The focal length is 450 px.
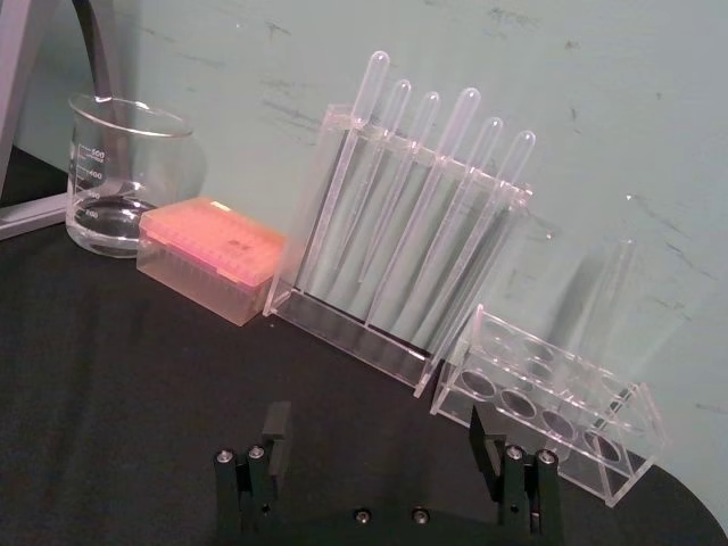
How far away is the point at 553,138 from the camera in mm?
336

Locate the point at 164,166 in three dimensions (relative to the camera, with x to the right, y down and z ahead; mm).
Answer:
(-161, -87, 366)

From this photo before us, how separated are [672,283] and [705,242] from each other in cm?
3.7

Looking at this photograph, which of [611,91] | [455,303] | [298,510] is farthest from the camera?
[455,303]

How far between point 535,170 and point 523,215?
37mm

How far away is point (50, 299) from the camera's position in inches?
12.53

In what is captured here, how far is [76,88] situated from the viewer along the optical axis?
0.451m

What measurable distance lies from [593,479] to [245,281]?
1.026 feet

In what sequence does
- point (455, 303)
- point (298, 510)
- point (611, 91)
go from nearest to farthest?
1. point (298, 510)
2. point (611, 91)
3. point (455, 303)

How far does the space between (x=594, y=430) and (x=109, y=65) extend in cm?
52.6

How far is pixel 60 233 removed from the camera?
39.0cm

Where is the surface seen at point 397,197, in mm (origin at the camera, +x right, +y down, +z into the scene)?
(31, -65, 386)

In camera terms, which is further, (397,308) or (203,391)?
(397,308)

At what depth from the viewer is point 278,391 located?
1.048 feet

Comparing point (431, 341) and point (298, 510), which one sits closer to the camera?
point (298, 510)

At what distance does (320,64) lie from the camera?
14.61 inches

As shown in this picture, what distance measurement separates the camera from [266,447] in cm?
14.1

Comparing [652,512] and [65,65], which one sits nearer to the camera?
[652,512]

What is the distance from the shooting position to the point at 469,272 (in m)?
0.392

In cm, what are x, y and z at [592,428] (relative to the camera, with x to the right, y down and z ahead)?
(20.3, 13.7, 39.1)

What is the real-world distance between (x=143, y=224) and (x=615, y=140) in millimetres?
369

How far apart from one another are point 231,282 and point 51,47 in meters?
0.326

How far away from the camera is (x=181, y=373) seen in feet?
0.995
